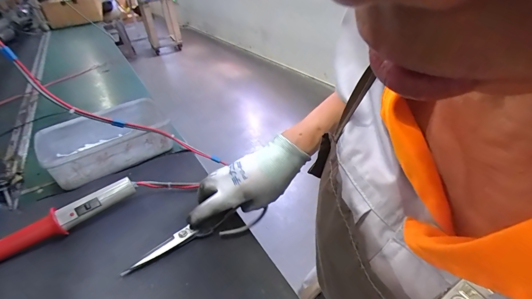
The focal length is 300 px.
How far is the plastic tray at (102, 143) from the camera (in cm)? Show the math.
Edges: (41, 166), (168, 119)
Physical size ≈ 26.5 cm
Apparent size = √((168 - 41)² + (166 - 119)²) = 135 px
Distance = focal length × physical size / apparent size = 300 × 26.5 / 135 = 58.9 cm
